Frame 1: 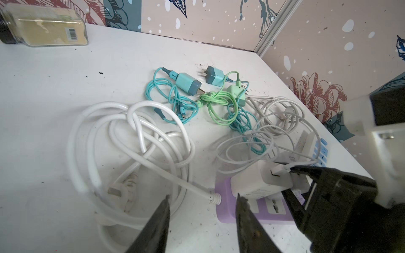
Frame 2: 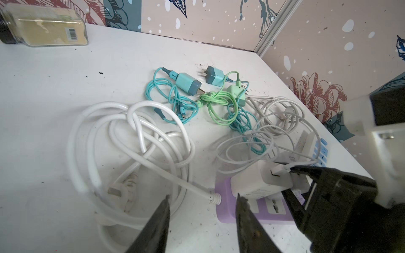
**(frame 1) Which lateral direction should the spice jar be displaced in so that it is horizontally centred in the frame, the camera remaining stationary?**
right

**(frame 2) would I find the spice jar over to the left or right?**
left

